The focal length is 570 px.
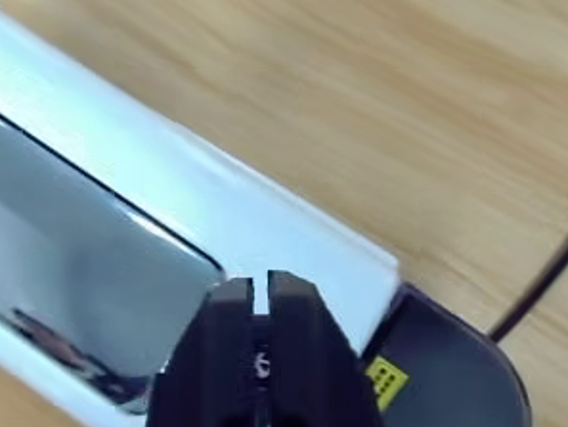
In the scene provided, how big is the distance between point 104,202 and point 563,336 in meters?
0.30

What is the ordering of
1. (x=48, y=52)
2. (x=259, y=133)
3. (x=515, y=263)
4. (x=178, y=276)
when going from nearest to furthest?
(x=178, y=276)
(x=48, y=52)
(x=515, y=263)
(x=259, y=133)

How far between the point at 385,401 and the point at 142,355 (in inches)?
3.48

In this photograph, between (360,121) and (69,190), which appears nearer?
(69,190)

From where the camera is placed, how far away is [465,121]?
1.187 feet

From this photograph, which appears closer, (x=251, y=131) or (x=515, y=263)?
(x=515, y=263)

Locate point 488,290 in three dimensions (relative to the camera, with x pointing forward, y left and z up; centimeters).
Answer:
(35.0, -12.5, -4.7)

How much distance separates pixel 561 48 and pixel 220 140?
0.683 feet

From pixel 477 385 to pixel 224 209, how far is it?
0.10 meters

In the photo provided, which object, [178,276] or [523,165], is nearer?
[178,276]

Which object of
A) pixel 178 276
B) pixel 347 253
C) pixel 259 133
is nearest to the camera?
pixel 178 276

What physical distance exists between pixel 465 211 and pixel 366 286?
0.21 meters

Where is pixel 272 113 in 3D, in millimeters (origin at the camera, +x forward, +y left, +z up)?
(375, 8, 62)

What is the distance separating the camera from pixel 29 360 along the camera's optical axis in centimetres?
15.9

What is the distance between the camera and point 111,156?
16.5 centimetres

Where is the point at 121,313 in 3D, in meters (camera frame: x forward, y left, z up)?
(0.151, 0.044, -0.027)

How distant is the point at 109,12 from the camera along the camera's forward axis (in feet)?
1.29

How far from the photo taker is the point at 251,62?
380 mm

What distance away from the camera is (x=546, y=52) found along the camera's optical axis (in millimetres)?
361

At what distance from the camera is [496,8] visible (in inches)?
14.45

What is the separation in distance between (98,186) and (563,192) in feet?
0.95

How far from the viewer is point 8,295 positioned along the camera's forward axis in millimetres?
156

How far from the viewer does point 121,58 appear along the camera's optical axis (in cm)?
38.9
